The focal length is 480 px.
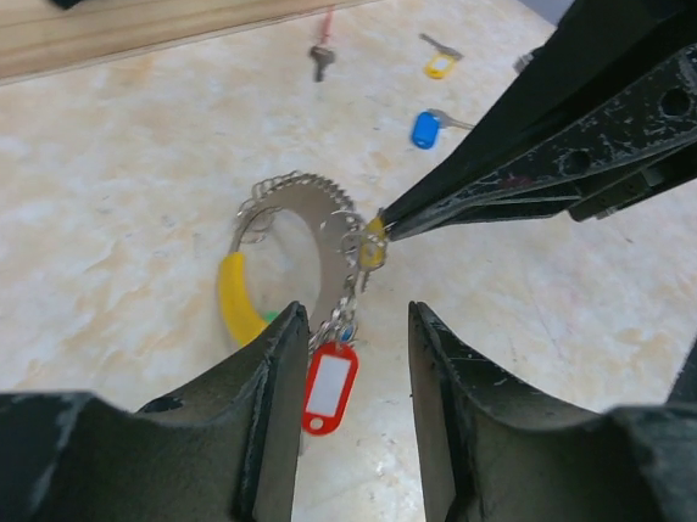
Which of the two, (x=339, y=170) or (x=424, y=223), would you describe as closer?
(x=424, y=223)

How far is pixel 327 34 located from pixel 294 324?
0.415 metres

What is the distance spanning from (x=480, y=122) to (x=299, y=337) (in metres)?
0.102

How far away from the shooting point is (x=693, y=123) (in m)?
0.119

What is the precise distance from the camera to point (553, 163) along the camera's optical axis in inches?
6.01

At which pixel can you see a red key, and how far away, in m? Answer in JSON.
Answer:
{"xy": [322, 54], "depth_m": 0.444}

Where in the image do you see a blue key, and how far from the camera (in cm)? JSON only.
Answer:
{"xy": [424, 128], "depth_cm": 42.0}

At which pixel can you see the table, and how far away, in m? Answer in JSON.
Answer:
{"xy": [106, 179], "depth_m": 0.307}

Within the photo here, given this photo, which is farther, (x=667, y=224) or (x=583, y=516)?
(x=667, y=224)

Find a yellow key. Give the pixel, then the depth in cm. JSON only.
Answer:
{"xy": [435, 61], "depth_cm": 49.7}

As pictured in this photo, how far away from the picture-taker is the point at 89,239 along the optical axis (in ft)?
0.924

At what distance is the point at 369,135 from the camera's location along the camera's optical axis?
0.402 meters

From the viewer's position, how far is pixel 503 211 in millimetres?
205

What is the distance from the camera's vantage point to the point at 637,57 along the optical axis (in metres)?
0.128

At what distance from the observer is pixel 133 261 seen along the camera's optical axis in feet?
0.925

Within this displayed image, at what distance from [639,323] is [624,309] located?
0.048 ft

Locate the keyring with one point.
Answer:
(322, 219)

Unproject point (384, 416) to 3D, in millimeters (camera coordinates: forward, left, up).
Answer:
(272, -20, -89)

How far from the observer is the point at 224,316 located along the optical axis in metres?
0.275

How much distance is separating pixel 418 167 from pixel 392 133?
4.1cm

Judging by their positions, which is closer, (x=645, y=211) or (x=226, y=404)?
(x=226, y=404)

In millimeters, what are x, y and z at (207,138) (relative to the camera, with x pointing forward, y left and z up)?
(351, 104, 91)
